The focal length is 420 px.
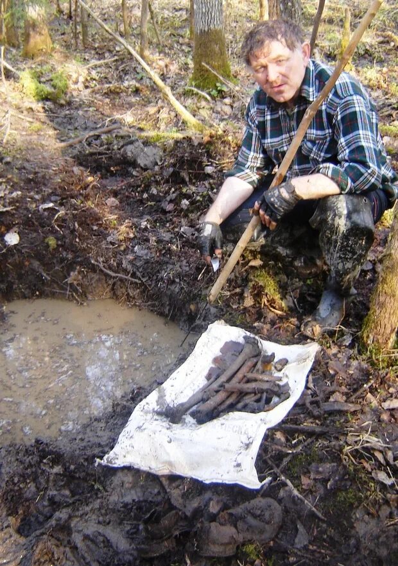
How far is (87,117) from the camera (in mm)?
6102

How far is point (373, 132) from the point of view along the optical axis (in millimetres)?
2594

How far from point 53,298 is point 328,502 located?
2.97 meters

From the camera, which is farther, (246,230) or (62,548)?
(246,230)

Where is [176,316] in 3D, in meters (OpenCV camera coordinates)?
(-0.19, 0.29, 3.65)

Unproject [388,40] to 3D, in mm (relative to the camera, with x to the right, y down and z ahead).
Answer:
(3500, -4487, 7781)

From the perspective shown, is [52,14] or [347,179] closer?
[347,179]

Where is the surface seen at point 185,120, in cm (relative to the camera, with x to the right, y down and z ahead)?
(-18, -211, 545)

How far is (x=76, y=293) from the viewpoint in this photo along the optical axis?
13.0 feet

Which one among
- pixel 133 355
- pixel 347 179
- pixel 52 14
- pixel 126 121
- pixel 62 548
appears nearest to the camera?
pixel 62 548

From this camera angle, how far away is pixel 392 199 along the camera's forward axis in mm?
2930

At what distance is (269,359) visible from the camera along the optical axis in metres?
2.58

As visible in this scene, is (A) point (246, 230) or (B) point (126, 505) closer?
(B) point (126, 505)

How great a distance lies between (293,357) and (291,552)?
3.48ft

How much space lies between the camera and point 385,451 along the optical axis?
7.05 feet

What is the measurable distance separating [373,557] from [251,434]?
0.71 meters

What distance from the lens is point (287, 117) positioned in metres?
2.91

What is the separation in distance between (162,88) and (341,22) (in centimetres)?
509

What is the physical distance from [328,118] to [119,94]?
5095 mm

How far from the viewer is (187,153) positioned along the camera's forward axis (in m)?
4.70

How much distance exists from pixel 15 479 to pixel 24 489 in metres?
0.09

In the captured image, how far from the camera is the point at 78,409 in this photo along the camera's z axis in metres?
3.03

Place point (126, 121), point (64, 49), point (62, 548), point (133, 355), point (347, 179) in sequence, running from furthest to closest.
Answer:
point (64, 49)
point (126, 121)
point (133, 355)
point (347, 179)
point (62, 548)
